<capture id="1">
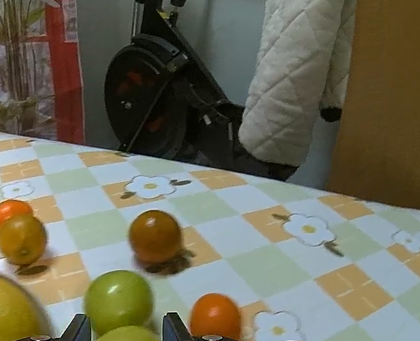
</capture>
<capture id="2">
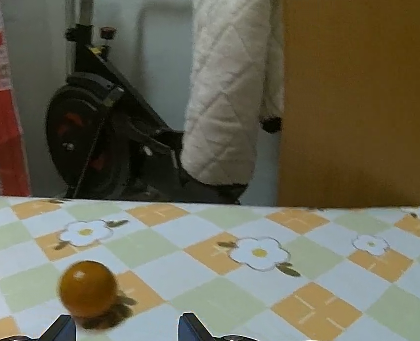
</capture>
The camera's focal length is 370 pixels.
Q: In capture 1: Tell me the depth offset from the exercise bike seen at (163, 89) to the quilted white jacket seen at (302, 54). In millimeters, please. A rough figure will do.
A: about -538 millimetres
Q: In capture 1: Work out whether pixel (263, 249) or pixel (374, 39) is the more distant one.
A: pixel (374, 39)
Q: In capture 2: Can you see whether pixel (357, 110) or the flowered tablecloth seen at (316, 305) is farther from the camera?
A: pixel (357, 110)
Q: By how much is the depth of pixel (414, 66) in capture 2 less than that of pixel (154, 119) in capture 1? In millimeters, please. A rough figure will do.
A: 907 millimetres
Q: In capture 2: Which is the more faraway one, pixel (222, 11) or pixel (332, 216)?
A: pixel (222, 11)
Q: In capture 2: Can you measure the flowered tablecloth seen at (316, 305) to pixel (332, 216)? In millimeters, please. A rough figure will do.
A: about 163 millimetres
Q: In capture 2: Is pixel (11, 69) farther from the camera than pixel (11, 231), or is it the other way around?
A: pixel (11, 69)
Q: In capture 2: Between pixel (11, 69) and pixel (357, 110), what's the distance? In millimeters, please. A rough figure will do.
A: about 1324 millimetres
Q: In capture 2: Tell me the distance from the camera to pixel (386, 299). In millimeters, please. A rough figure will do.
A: about 275 millimetres
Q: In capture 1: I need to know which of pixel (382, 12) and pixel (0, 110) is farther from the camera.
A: pixel (0, 110)
